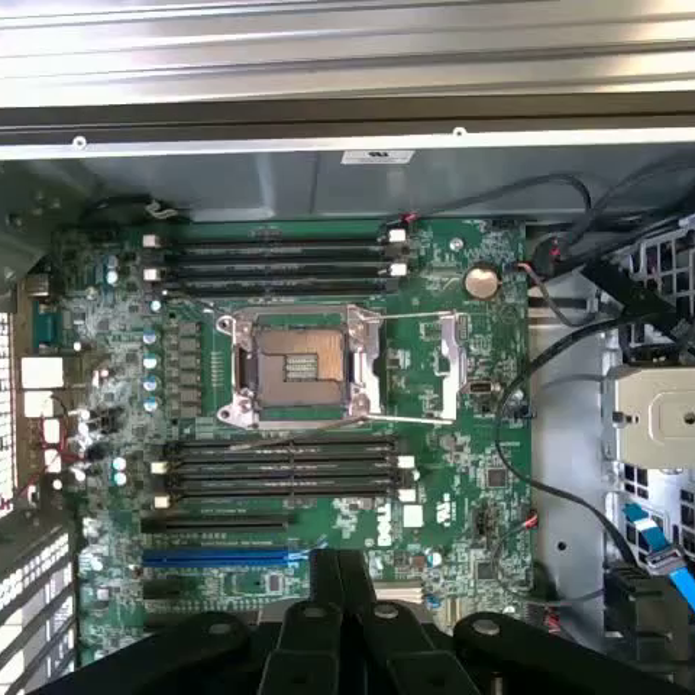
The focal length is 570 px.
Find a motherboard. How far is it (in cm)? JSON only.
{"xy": [283, 390], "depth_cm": 35.5}
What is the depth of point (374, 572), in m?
0.356
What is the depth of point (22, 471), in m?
0.327
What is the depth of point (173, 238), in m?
0.355
